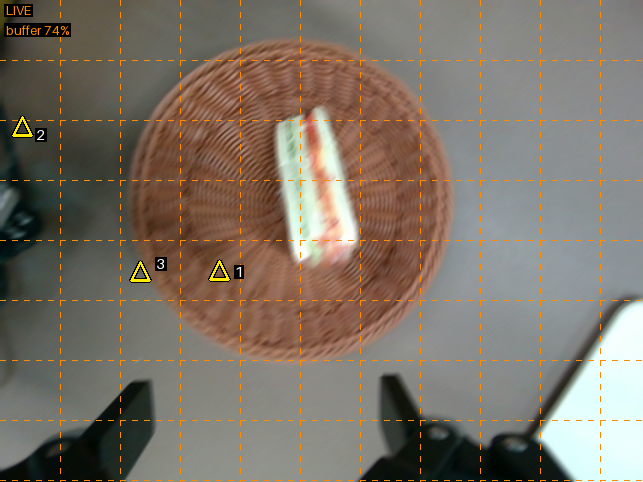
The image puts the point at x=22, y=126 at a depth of 38.2 centimetres.
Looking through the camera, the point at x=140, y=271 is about 41.3 centimetres away.
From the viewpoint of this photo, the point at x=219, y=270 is 40.3 centimetres away.
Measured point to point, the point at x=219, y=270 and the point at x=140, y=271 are 8.7 centimetres apart.
